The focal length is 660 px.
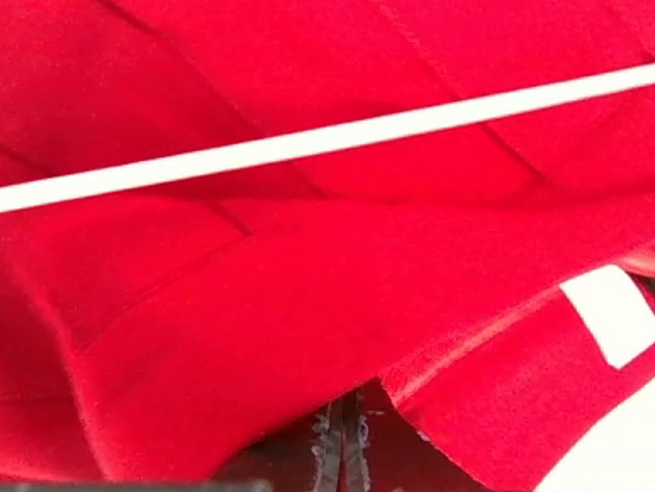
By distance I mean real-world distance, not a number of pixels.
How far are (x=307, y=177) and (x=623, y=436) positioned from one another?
0.536ft

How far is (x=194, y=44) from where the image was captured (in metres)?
0.18

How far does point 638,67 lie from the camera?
0.18 m

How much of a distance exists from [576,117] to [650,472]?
150mm

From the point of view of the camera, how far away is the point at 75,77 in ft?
0.61

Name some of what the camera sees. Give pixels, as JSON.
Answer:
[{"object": "hanger bar", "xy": [347, 136]}]

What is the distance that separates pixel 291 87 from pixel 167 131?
3.7 cm

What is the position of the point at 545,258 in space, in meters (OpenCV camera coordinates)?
(0.055, 0.003, 0.164)

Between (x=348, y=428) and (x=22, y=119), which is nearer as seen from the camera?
(x=348, y=428)

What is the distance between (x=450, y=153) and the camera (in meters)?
0.18

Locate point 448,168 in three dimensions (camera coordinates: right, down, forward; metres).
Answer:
(0.033, -0.021, 0.181)

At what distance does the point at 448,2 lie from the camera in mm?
176

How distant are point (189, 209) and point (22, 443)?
73 mm

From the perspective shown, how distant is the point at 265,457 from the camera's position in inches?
3.51

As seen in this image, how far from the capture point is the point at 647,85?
18.1cm

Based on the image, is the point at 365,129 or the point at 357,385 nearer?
the point at 357,385

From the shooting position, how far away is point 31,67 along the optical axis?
0.18 m
